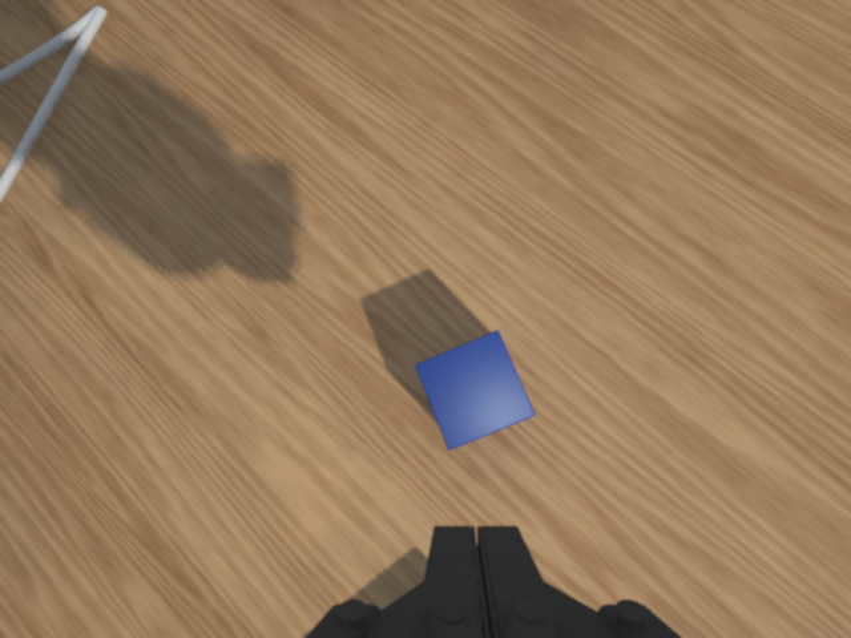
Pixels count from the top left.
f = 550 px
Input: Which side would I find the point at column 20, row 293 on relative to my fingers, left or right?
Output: Left!
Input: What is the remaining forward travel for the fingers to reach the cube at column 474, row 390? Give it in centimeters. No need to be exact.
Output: Approximately 8 cm.
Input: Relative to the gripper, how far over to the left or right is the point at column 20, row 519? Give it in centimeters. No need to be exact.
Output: Approximately 18 cm to the left.
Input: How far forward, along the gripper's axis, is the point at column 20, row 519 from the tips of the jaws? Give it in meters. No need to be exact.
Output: 0.11 m or so.
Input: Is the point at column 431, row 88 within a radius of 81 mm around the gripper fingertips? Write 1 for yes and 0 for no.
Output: 0
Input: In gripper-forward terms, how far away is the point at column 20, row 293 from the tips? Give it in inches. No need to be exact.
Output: 6 in forward.
